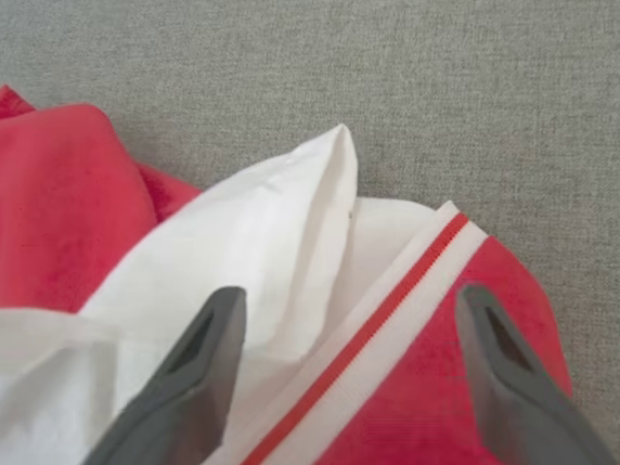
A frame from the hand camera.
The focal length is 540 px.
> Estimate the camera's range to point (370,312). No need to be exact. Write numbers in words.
thirteen centimetres
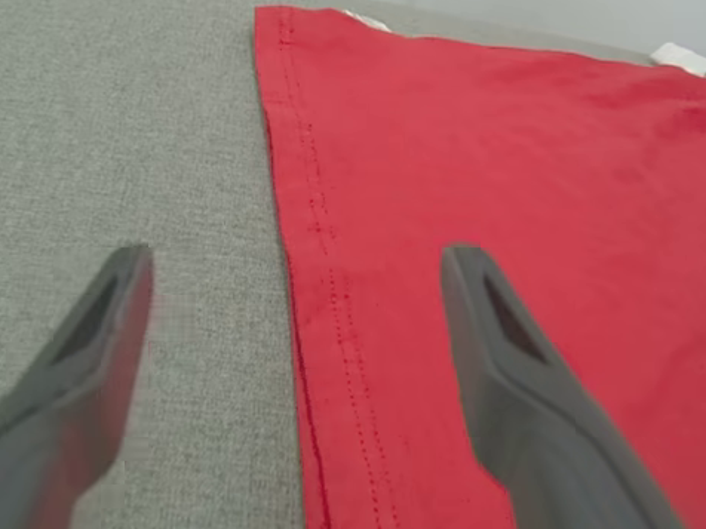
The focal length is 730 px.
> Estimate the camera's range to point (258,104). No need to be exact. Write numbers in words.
twenty-eight centimetres
